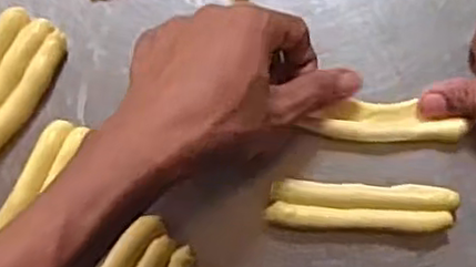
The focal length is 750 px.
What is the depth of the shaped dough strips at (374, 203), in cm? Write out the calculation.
Opposite edges: (267, 205), (456, 213)
Physical size ≈ 11.0 cm
Size in pixels = √((456 - 267)² + (213 - 205)²) = 189 px
Distance = focal length · physical size / size in pixels = 750 · 11.0 / 189 = 43.7 cm
